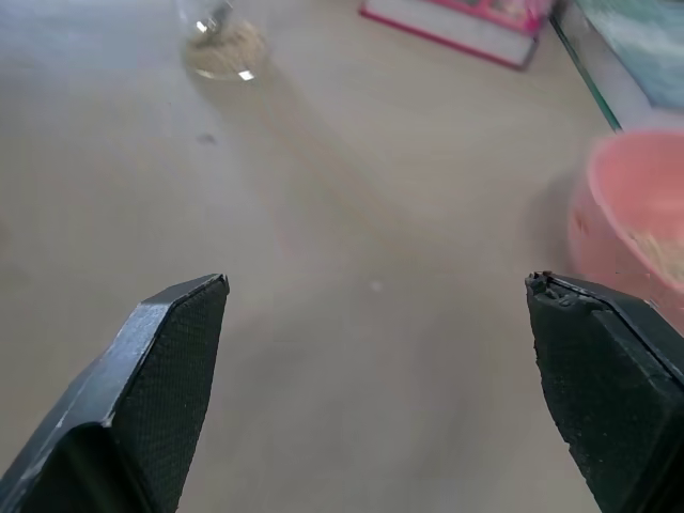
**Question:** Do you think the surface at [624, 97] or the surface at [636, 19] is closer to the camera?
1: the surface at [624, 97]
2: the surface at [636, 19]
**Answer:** 1: the surface at [624, 97]

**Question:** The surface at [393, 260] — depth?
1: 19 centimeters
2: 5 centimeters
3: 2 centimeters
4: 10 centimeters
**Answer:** 1: 19 centimeters

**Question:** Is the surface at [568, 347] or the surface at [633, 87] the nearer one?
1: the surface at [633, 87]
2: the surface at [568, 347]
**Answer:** 2: the surface at [568, 347]

